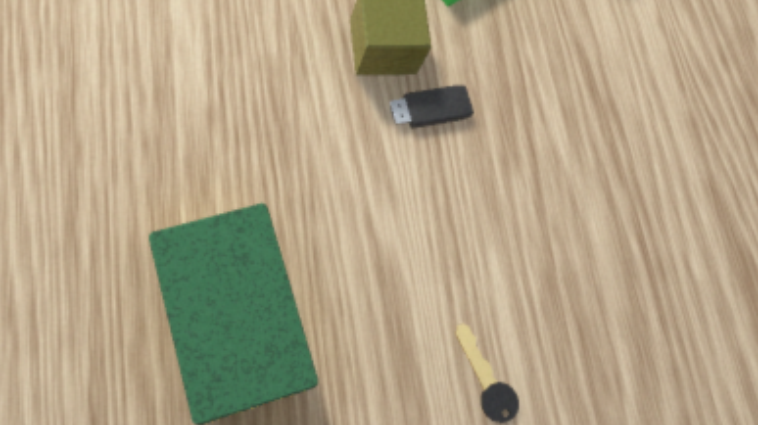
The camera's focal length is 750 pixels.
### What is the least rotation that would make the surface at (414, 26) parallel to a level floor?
Approx. 0°

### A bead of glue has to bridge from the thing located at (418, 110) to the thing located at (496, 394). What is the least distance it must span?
Approx. 11.0 cm

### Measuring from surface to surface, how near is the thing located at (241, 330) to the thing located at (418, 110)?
Approx. 9.3 cm

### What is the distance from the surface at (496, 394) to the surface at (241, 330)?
Approx. 13.6 cm

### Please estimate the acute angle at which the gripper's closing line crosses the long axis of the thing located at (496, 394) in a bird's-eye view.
Approx. 56°

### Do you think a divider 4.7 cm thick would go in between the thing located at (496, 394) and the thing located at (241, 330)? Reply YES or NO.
YES

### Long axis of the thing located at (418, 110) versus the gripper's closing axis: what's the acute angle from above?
Approx. 13°

